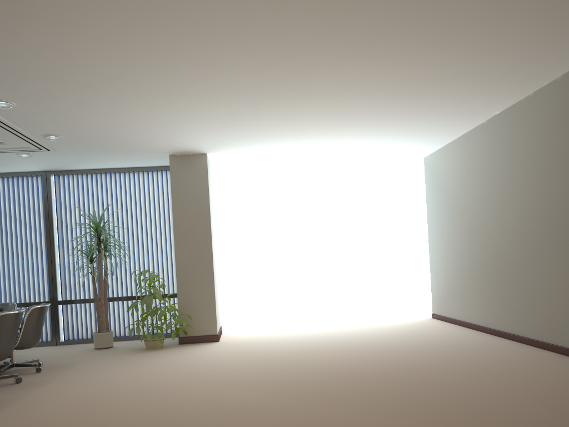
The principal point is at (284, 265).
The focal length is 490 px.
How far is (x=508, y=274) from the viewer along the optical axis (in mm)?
6555

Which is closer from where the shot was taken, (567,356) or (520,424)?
(520,424)

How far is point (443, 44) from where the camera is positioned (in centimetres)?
430

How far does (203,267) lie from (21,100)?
11.8 ft

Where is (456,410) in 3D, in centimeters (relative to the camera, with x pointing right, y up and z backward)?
(132, -111, -376)

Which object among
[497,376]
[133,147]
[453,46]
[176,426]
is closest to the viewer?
[176,426]

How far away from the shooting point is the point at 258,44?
4089 millimetres

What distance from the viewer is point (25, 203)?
28.3ft

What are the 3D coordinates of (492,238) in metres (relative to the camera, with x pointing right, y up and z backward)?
(2.93, 0.39, -6.93)

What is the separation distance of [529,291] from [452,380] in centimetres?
217

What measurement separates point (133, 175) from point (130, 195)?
359 mm

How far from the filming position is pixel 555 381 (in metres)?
4.41

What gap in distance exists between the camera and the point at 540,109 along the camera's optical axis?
566 centimetres

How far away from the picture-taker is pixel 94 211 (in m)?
7.66

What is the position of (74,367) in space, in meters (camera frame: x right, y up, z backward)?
(-2.75, -1.33, -6.41)

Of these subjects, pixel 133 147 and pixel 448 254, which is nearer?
pixel 133 147

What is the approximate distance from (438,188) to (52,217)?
22.3ft

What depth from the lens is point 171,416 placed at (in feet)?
13.2

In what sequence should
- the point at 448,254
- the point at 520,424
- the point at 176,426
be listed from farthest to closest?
the point at 448,254 → the point at 176,426 → the point at 520,424

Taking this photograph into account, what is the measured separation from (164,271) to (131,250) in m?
0.69

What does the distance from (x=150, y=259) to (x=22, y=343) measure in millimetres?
3033

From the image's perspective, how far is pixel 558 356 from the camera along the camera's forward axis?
17.7 feet

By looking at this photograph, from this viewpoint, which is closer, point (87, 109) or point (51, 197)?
point (87, 109)
